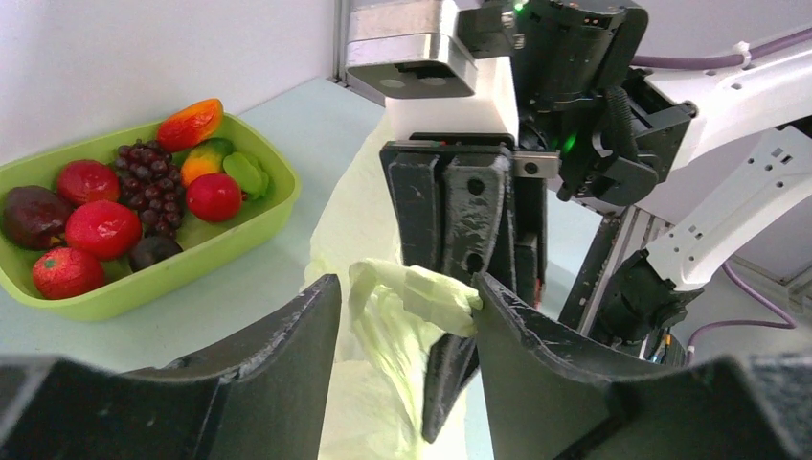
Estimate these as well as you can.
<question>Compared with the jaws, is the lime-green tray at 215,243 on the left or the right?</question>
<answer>left</answer>
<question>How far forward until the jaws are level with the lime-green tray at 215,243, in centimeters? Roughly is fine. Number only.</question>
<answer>24</answer>
